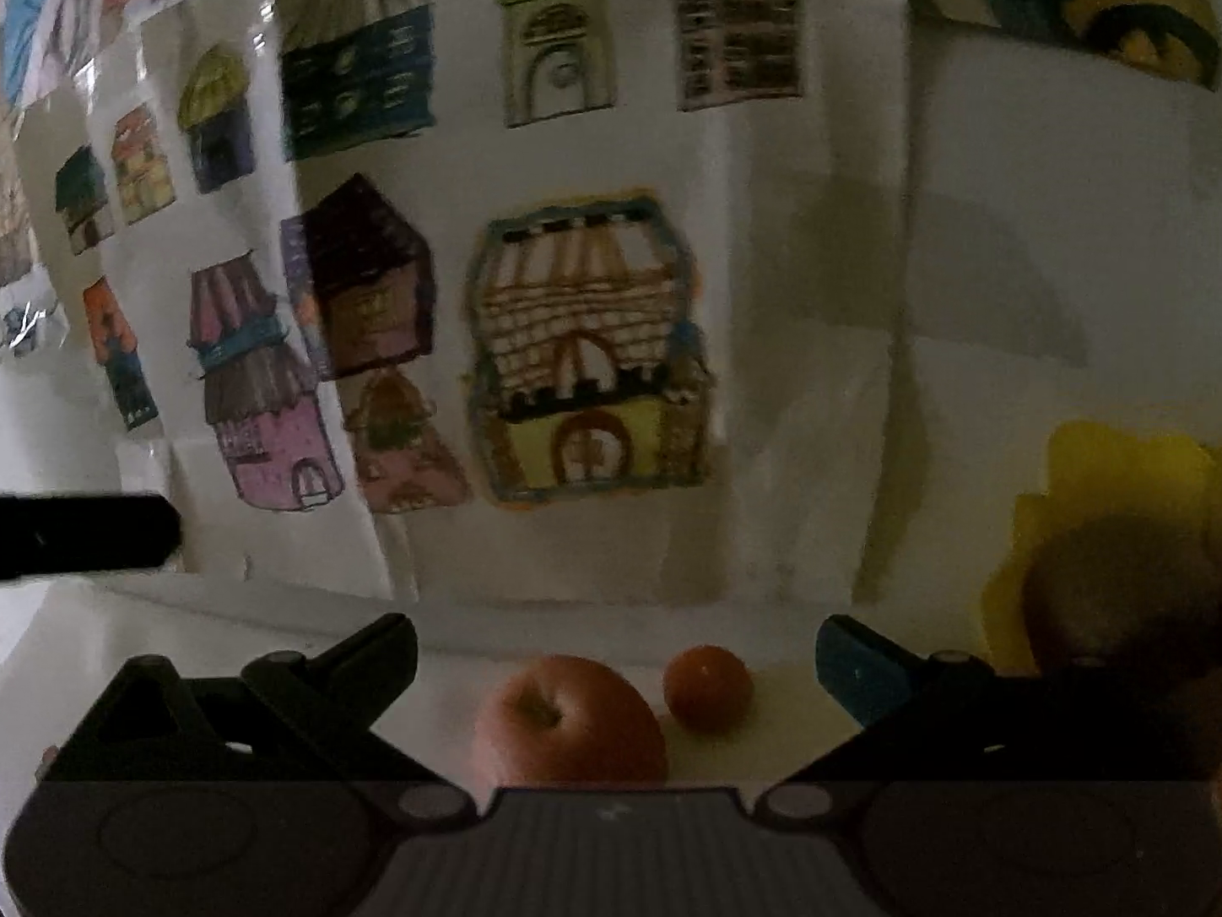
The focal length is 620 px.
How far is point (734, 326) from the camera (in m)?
0.184
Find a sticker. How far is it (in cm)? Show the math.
Location: (589, 395)
Opposite edges: (476, 361), (700, 335)
Apparent size = sqrt((700 - 476)^2 + (361 - 335)^2) = 226 px
Physical size: about 7.4 cm
Distance = focal length * physical size / apparent size = 620 * 7.4 / 226 = 20.3 cm
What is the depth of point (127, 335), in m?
0.226
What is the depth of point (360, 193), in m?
0.177
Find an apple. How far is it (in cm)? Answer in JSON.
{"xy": [565, 723], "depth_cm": 17.6}
